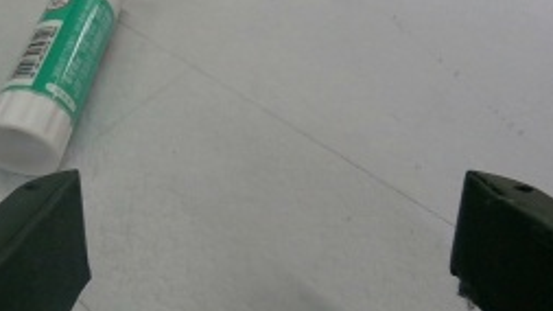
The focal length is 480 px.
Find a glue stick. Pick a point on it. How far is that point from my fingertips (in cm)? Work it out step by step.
Where the fingertips would meet: at (263, 206), depth ≈ 11.2 cm
Glue stick: at (55, 58), depth ≈ 15.2 cm
Forward = object depth − fingertip depth = 15.2 − 11.2 = 4.0 cm
Right of the fingertips ≈ -6.4 cm
Down from the fingertips ≈ -4.5 cm
Straight-line distance = √(forward² + right² + down²) = √(4.0² + (-6.4)² + (-4.5)²) = 8.8 cm
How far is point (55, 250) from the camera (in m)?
0.082
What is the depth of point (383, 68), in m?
0.195
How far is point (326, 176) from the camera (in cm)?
16.1
